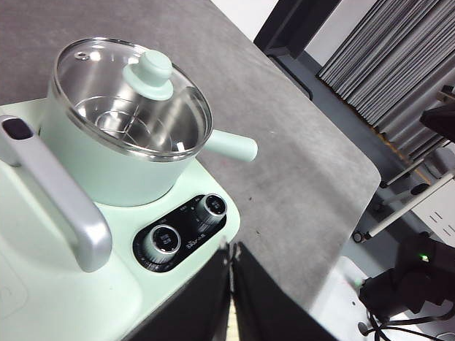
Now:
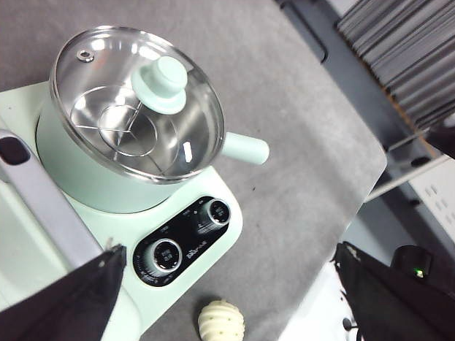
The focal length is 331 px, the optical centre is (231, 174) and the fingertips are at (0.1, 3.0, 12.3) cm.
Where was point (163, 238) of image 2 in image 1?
[162, 224]
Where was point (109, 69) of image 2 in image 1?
[105, 80]
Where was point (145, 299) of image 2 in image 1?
[146, 283]
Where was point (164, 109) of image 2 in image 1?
[154, 95]
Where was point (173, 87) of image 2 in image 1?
[160, 73]
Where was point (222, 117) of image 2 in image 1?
[209, 113]
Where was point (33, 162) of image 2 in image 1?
[36, 139]
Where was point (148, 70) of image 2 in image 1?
[137, 64]
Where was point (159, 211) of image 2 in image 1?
[157, 206]
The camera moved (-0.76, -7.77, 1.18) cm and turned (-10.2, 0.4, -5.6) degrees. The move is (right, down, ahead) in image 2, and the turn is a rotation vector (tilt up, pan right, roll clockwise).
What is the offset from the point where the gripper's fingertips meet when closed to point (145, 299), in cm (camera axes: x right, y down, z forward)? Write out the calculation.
Same point in image 1: (146, 283)
Lens distortion: small
Corrected for the turn = (146, 283) rotated by (10.2, -0.4, 5.6) degrees = (140, 212)
Shift in y = 212 - 299 = -87 px
Pixels from centre = 212 - 174 = 38 px
Depth = (focal length · move down - pixels from centre · move ahead) / shift = (331 · (-7.77) - 38 · 1.18) / (-87) = (-2571.87 - 44.84) / (-87) = -2616.71 / (-87) = 30.1 cm
Right of the camera = (x - centre x) · depth / focal length = (145 - 231) · 30.1 / 331 = -7.8 cm
Down from the camera = (y - centre y) · depth / focal length = (299 - 174) · 30.1 / 331 = 11.4 cm
Offset = (right, down, depth) - fingertips = (-7.8, 11.4, 30.1) - (0.1, 3.0, 12.3) = (-7.9, 8.4, 17.8) cm
Between the fingers? no
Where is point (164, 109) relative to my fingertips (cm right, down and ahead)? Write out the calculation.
Same point in image 1: (154, 95)
Lens distortion: small
Corrected for the turn = (154, 95) rotated by (10.2, -0.4, 5.6) degrees = (158, 21)
Shift in y = 21 - 109 = -88 px
Pixels from centre = 21 - 174 = -153 px
Depth = (focal length · move down - pixels from centre · move ahead) / shift = (331 · (-7.77) - (-153) · 1.18) / (-88) = (-2571.87 - (-180.54)) / (-88) = -2391.33 / (-88) = 27.2 cm
Right of the camera = (x - centre x) · depth / focal length = (164 - 231) · 27.2 / 331 = -5.5 cm
Down from the camera = (y - centre y) · depth / focal length = (109 - 174) · 27.2 / 331 = -5.3 cm
Offset = (right, down, depth) - fingertips = (-5.5, -5.3, 27.2) - (0.1, 3.0, 12.3) = (-5.6, -8.3, 14.9) cm
Between the fingers? no
